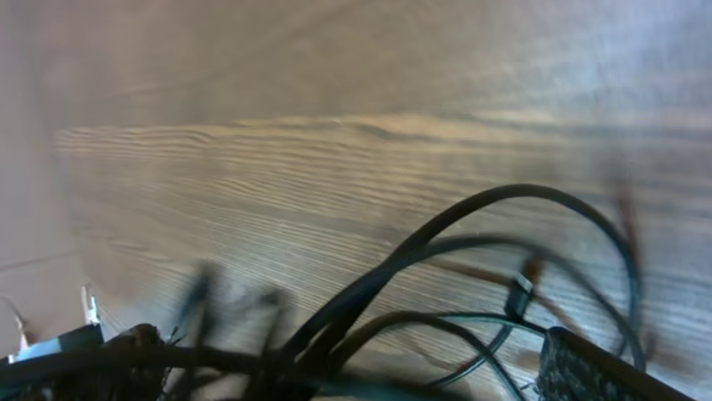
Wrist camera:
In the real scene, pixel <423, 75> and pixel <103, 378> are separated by 8 inches, point to point.
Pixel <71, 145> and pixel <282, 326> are 20 inches apart.
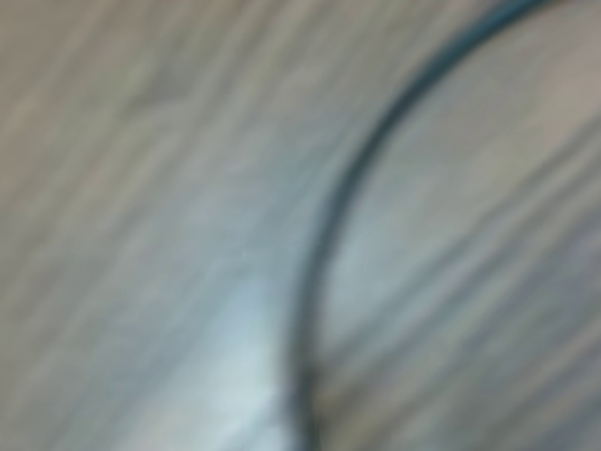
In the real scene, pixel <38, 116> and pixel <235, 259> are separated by 3 inches, point to point.
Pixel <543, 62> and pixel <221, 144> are 3 inches apart.
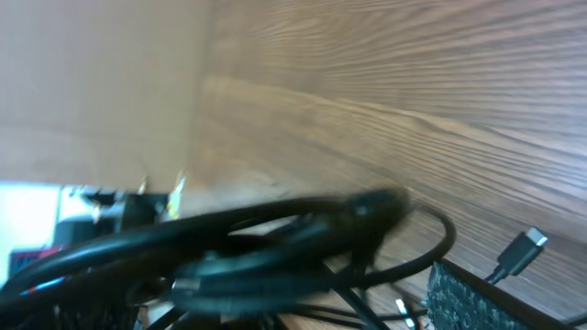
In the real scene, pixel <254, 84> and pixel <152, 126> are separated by 14 inches, point to point.
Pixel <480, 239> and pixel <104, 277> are 12 inches apart.
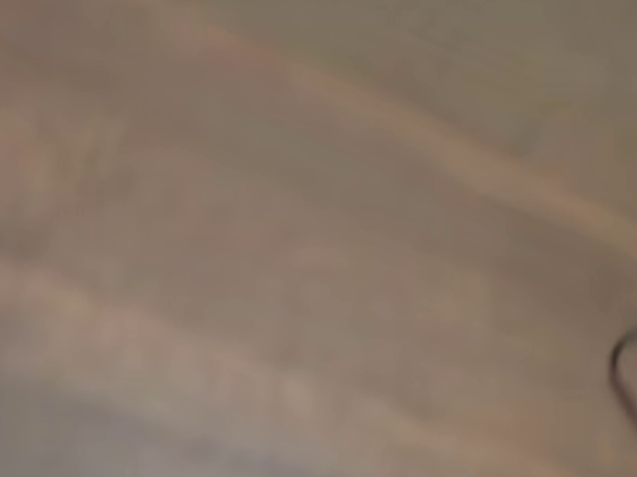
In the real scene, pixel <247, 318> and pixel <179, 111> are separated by 8 inches, point to point.
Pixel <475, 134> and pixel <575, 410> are 13 inches apart.
